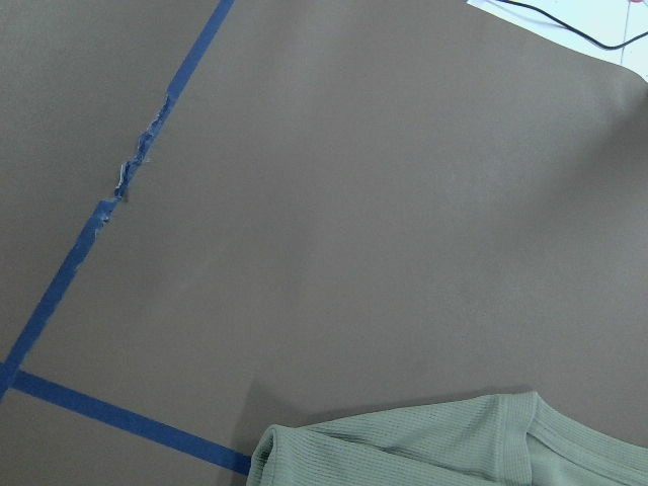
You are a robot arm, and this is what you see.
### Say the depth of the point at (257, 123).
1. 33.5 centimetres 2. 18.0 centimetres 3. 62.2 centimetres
1

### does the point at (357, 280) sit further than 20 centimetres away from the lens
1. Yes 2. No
1

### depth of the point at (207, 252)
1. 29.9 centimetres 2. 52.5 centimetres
1

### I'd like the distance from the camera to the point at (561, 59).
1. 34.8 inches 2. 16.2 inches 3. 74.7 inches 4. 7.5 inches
2

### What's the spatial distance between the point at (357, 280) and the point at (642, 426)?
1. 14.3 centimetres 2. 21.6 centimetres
2

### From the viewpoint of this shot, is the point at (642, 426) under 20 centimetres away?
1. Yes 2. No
2

